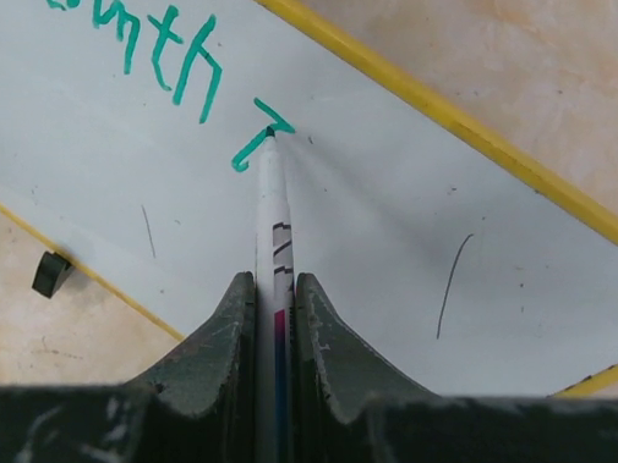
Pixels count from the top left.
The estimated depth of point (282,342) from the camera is 12 centimetres.
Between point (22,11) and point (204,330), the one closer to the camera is point (204,330).
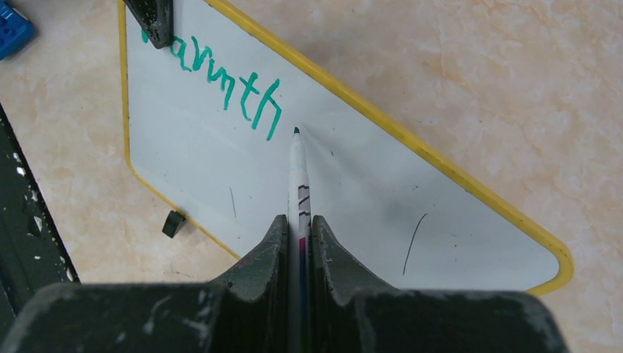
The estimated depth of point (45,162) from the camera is 34 centimetres.
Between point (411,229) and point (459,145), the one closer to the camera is point (411,229).
